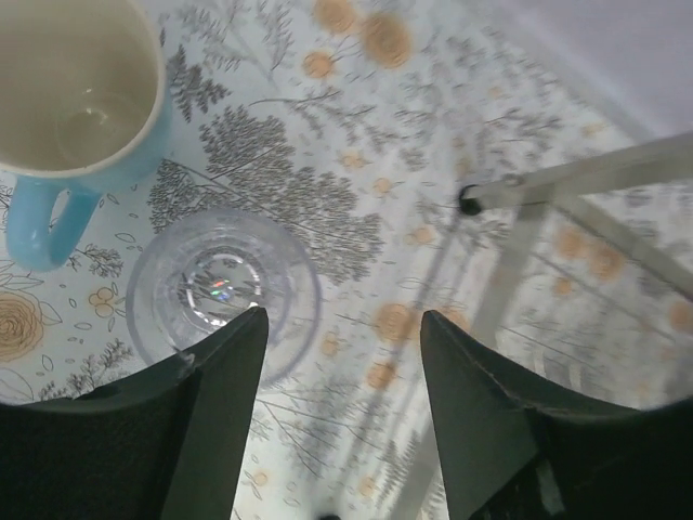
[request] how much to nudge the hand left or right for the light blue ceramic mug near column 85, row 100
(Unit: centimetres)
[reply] Probably 14.8 centimetres to the left.
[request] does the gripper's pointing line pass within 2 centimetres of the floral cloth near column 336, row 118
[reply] no
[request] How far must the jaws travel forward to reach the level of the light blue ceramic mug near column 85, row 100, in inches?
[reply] Around 5.7 inches to go.
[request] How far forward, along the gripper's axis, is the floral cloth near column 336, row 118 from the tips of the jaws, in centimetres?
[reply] About 18.3 centimetres along the axis.
